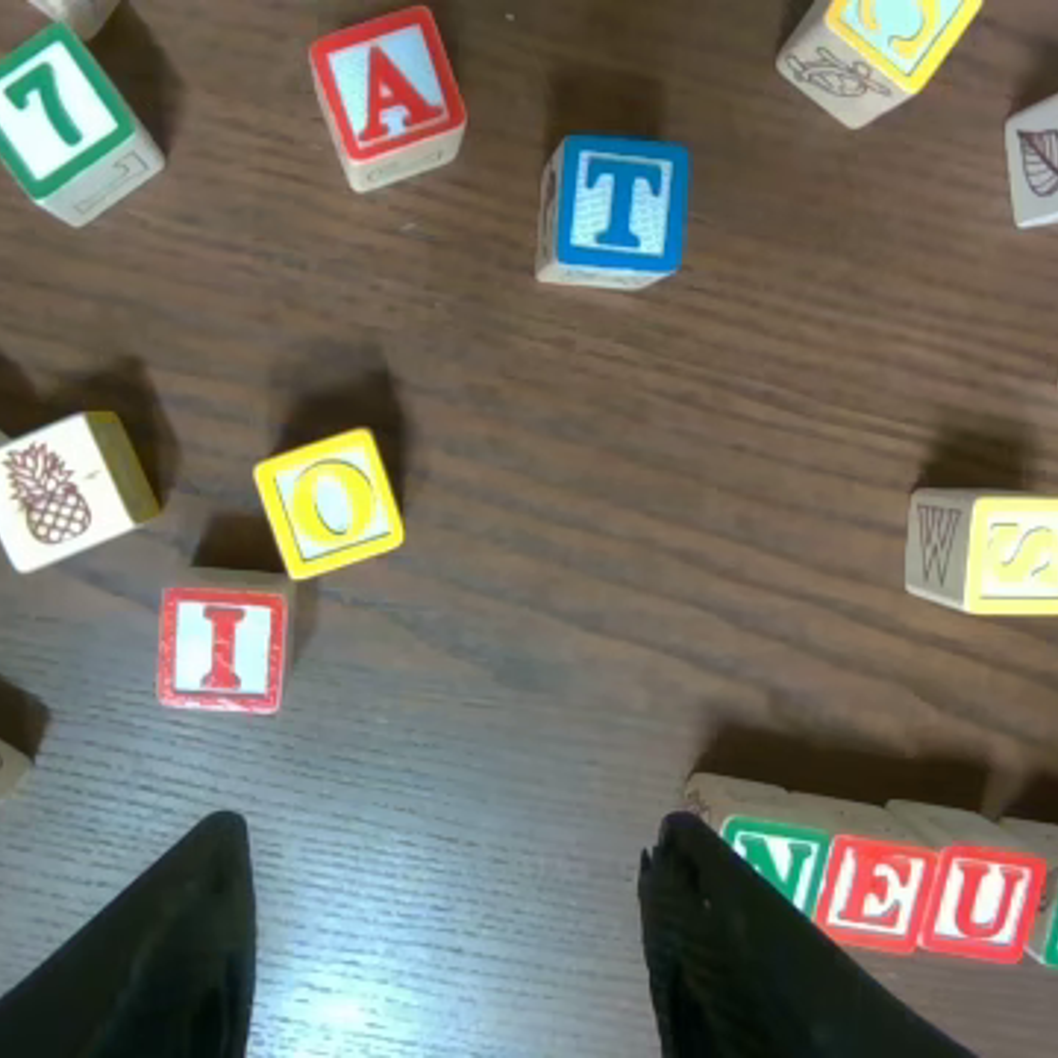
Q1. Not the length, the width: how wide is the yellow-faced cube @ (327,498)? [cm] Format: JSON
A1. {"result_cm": 2.9}

